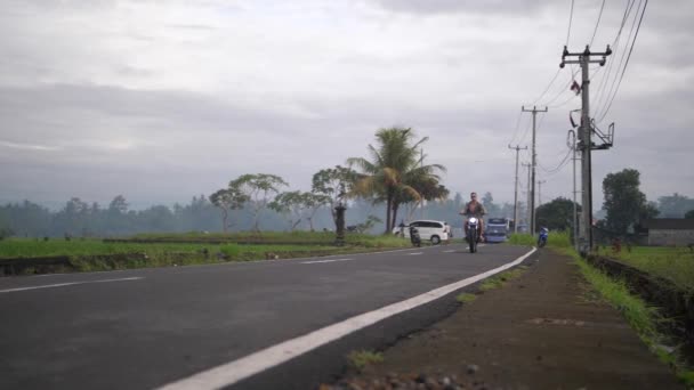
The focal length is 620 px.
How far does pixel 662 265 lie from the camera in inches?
414

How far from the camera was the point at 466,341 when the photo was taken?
170 inches

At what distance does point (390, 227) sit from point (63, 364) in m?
40.0

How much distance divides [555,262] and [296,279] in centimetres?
1094

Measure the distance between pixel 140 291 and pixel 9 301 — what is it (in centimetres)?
132

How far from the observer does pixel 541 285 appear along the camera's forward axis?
910 cm

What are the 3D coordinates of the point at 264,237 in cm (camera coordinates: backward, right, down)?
(-4284, -575, 298)

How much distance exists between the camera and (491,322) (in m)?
5.30

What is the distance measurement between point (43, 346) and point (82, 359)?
0.50m

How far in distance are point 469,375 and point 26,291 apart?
515cm

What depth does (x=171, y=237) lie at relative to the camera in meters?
44.3

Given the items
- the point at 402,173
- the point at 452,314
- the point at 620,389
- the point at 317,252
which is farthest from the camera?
the point at 402,173

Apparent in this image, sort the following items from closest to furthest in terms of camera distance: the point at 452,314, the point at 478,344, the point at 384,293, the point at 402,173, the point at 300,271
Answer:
the point at 478,344 < the point at 452,314 < the point at 384,293 < the point at 300,271 < the point at 402,173

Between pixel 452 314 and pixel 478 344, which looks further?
pixel 452 314

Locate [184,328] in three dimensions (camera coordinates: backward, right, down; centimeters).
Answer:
(-457, -121, 99)

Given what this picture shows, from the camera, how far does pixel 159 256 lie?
14.7m

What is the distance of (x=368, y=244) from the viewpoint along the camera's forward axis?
28.9 metres

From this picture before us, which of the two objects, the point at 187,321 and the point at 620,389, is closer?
the point at 620,389

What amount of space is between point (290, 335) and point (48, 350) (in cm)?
157

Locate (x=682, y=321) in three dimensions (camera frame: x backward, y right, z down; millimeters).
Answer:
(-6828, 3713, 1398)

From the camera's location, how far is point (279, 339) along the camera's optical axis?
429 centimetres

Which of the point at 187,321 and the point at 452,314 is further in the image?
the point at 452,314

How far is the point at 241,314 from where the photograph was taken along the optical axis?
534 cm
